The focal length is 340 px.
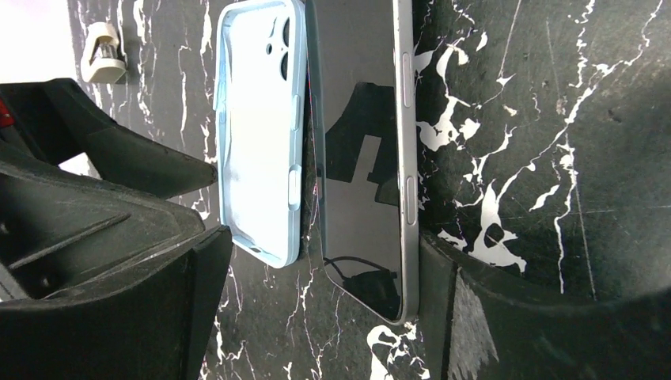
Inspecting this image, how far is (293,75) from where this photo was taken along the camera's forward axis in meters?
0.18

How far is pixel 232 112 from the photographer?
0.23 metres

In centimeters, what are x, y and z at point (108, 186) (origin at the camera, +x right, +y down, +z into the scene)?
(-10.7, -0.3, 16.0)

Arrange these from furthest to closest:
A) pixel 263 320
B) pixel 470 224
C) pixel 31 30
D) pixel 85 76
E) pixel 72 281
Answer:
pixel 31 30 → pixel 85 76 → pixel 263 320 → pixel 72 281 → pixel 470 224

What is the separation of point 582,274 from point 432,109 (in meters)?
0.08

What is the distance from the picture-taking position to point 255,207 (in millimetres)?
227

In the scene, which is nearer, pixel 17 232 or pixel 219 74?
pixel 17 232

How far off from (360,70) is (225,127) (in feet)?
0.42

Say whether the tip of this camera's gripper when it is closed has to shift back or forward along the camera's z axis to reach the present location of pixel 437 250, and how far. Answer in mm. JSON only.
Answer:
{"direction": "back", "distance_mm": 38}

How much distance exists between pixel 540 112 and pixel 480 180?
3.1cm

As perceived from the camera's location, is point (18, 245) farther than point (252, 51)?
No

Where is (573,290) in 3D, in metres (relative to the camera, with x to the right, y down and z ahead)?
(0.080, 0.032, 0.114)

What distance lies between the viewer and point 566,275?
0.376 ft

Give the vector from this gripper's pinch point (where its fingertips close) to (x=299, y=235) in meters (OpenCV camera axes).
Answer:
(-0.014, 0.007, 0.054)

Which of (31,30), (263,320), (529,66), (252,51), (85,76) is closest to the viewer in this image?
(529,66)

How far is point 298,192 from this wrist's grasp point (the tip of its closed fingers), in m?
0.05

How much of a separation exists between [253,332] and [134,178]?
145 millimetres

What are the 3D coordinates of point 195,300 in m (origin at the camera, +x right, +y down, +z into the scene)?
(-0.045, 0.034, 0.110)

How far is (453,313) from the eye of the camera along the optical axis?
9.7cm

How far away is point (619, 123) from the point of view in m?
0.10

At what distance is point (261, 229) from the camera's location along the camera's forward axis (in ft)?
0.74

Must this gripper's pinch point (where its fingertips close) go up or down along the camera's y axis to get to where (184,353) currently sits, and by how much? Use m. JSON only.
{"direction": "down", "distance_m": 0.031}

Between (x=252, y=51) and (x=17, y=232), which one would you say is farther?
(x=252, y=51)

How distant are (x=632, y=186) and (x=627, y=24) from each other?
0.05m

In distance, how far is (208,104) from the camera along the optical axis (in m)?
0.25

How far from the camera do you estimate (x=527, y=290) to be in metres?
0.08

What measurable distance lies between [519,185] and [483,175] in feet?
0.04
